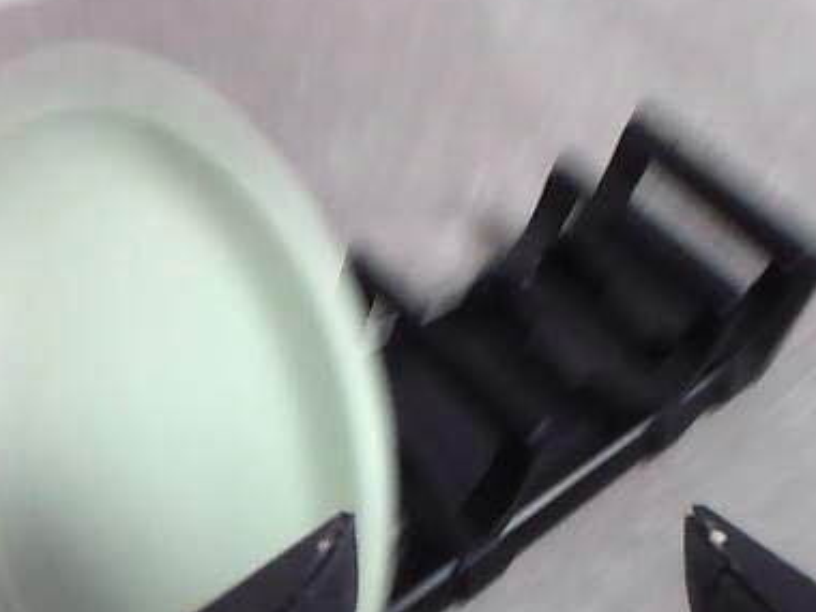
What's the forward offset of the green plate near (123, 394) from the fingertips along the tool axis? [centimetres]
It's 14.3 centimetres.
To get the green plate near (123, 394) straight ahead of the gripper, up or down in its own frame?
Move the gripper down.
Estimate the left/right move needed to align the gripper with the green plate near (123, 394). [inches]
4.5 inches to the left or so.
